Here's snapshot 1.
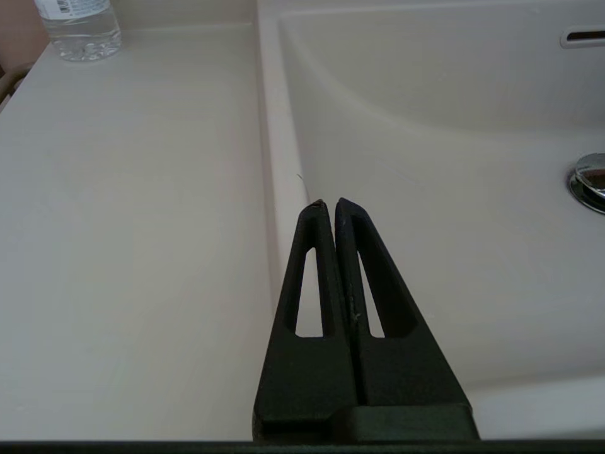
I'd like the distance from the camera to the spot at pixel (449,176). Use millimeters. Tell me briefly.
I'd estimate 382 millimeters.
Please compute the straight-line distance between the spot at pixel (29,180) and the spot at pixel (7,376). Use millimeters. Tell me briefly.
152 millimeters or so.
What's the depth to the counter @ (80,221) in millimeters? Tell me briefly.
It's roughly 263 millimeters from the lens.
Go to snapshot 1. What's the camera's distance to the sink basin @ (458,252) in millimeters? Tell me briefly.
Approximately 326 millimeters.
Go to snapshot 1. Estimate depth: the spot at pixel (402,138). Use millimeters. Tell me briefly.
Roughly 400 millimeters from the viewpoint.
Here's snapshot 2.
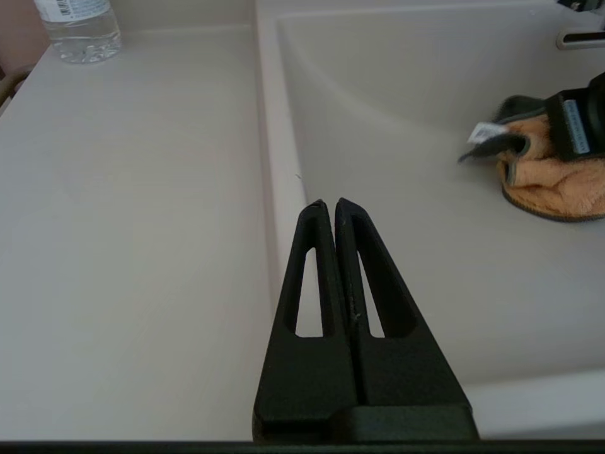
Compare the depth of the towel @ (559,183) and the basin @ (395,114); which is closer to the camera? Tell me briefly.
That's the towel.
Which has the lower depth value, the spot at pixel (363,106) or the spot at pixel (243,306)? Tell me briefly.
The spot at pixel (243,306) is the nearer one.
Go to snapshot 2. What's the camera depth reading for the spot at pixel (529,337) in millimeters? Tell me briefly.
Close to 282 millimeters.
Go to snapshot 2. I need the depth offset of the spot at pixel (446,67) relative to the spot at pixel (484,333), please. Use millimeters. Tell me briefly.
99 millimeters farther.
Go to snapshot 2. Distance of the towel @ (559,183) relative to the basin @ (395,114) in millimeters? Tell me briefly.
That's roughly 155 millimeters.
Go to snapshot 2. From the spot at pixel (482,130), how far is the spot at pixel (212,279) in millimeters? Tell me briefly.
Just about 280 millimeters.
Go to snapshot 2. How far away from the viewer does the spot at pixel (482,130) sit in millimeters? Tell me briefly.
The spot at pixel (482,130) sits about 372 millimeters away.
